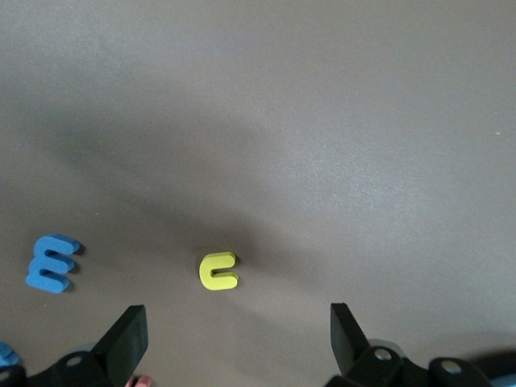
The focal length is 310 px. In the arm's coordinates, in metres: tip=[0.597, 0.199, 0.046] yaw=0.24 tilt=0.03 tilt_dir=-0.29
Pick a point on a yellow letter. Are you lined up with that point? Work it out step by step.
Yellow letter: at (218, 270)
Going straight down, the gripper lands at: (241, 272)
Gap right in the image ≈ -0.015 m
Gap up in the image ≈ 0.003 m
Image right, in the arm's axes = (cos(yaw), sin(yaw)) = (cos(0.24), sin(0.24)) = (0.971, 0.238)
Image up, in the arm's axes = (-sin(yaw), cos(yaw)) = (-0.238, 0.971)
Move = gap right * image right + gap up * image up = -0.015 * (0.971, 0.238) + 0.003 * (-0.238, 0.971) = (-0.015, -0.001) m
Target = tip + move = (0.597, 0.199) + (-0.015, -0.001) = (0.582, 0.198) m
Length of the move = sqrt((-0.015)^2 + (-0.001)^2) = 0.015 m
Lined up (within 0.02 m)? 0.015 < 0.02, so yes
